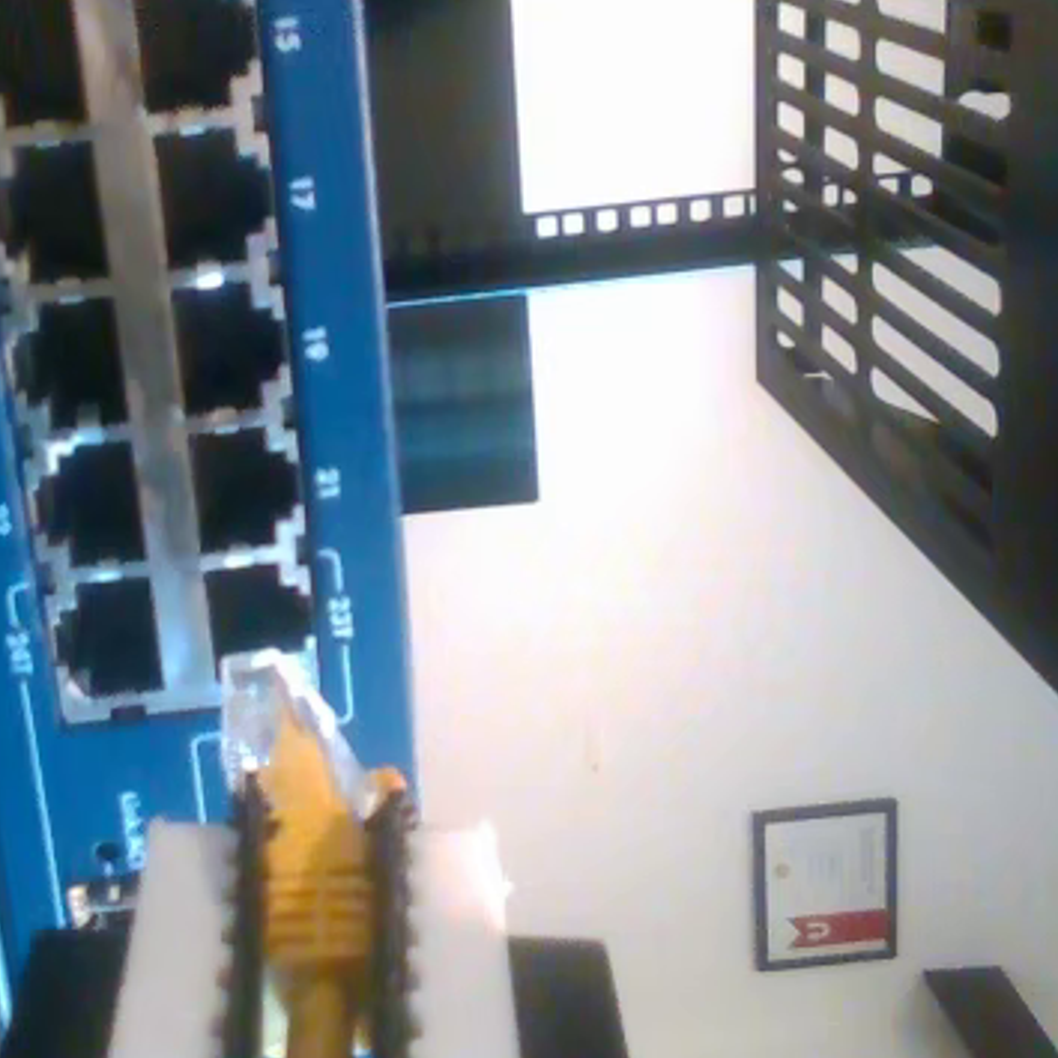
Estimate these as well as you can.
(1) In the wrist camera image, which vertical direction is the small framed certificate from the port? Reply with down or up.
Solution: Down.
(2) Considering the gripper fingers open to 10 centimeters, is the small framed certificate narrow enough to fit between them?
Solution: No.
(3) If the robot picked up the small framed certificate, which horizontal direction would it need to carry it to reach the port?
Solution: Left.
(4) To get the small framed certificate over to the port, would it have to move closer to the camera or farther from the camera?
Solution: Closer.
